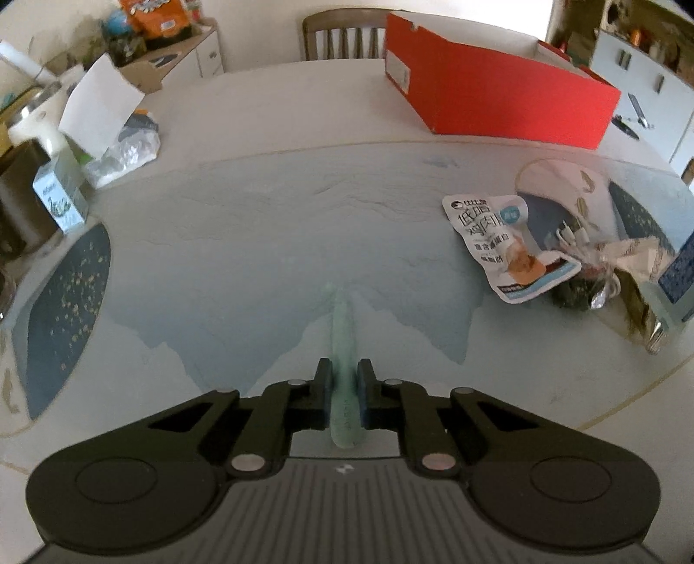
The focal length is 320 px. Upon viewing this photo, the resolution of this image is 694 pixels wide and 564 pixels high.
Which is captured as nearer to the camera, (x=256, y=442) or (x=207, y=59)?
(x=256, y=442)

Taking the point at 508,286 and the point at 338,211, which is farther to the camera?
the point at 338,211

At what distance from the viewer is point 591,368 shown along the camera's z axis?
16.7 centimetres

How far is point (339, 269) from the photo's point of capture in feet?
0.697

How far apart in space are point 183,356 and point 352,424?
0.109 metres

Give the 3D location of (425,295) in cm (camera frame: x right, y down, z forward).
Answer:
(5.2, 0.4, 20.1)

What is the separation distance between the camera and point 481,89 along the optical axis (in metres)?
0.264

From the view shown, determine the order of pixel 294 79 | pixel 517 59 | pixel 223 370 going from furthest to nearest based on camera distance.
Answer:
pixel 294 79 → pixel 517 59 → pixel 223 370

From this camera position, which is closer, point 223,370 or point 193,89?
point 223,370

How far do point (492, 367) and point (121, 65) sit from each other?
3.466 feet

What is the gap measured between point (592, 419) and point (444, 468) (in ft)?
0.557

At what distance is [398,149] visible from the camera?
0.294 meters

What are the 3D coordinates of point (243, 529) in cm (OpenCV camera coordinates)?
(-1.7, 4.0, 4.2)

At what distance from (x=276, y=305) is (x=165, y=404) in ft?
0.302

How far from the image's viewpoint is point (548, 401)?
0.157m

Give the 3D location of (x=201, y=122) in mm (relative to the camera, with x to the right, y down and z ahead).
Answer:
(-180, -211, 343)

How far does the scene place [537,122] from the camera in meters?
0.300

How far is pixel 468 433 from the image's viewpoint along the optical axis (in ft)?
0.242

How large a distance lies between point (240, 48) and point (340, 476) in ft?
4.113

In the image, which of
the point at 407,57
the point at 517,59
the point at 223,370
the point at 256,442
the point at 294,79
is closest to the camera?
the point at 256,442

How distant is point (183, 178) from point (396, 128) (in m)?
0.227

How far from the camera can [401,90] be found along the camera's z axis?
1.214ft

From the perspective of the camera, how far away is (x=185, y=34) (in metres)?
0.638
